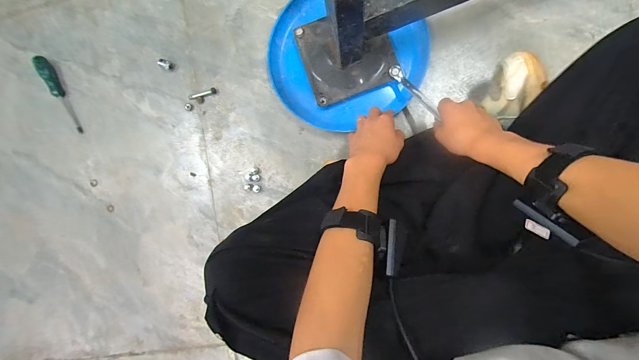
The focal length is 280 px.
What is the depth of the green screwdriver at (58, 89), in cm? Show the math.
Opposite edges: (33, 56), (83, 132)
Actual size across the line of sight ≈ 20.2 cm
Apparent size = √((83 − 33)² + (132 − 56)²) = 91 px
Depth = focal length × actual size ÷ apparent size = 280 × 20.2 ÷ 91 = 62.2 cm
